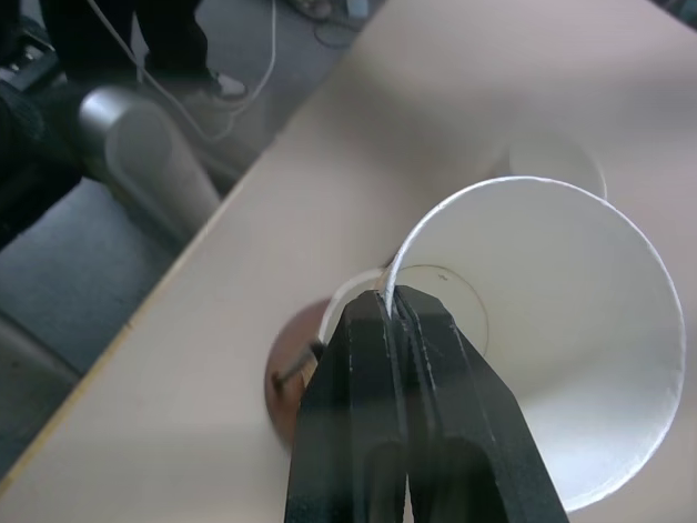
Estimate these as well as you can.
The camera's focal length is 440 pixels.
Q1. what is distance between point (x=614, y=411) and point (x=444, y=264)
1) 6.1 centimeters
2) 9.7 centimeters
3) 15.4 centimeters
4) 24.3 centimeters
A1. 1

Q2. depth of point (x=262, y=391) relative to point (x=444, y=264), how much more
1) 11.5 centimeters
2) 21.1 centimeters
A2. 1

Q3. Camera-to-point (x=302, y=146) range?
1) 71.4 centimeters
2) 32.7 centimeters
3) 15.0 centimeters
4) 155.6 centimeters
A3. 2

